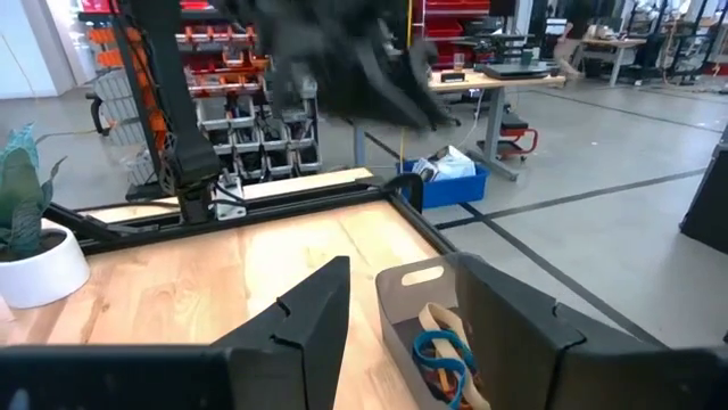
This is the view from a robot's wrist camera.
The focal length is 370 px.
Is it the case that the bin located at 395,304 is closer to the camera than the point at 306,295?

No.

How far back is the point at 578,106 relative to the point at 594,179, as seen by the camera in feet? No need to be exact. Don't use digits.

Seven feet.

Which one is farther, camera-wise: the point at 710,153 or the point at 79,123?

The point at 79,123.

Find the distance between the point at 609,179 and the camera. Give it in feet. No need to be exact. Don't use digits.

Nine feet.

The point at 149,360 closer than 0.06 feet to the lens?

No.

